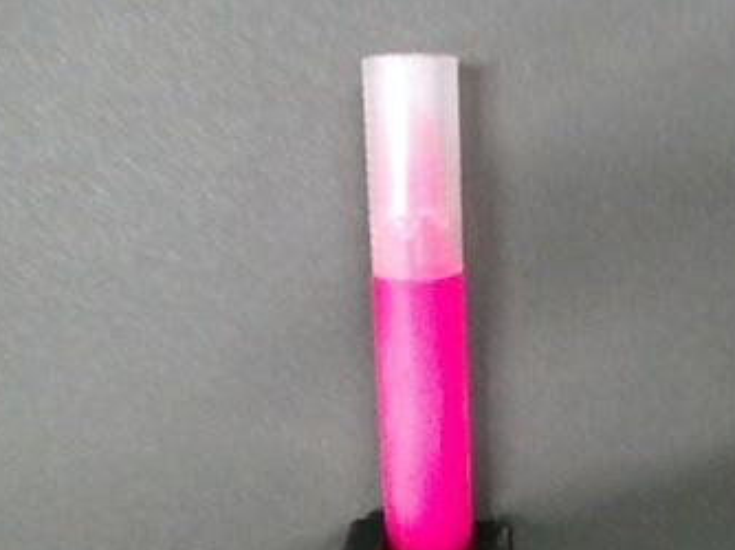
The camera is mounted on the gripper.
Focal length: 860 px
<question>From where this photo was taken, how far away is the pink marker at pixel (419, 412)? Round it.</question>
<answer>14 centimetres</answer>
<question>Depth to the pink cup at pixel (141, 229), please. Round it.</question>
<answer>Not visible</answer>
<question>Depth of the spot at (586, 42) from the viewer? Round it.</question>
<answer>14 centimetres</answer>
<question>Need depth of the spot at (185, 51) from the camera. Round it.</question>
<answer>16 centimetres</answer>
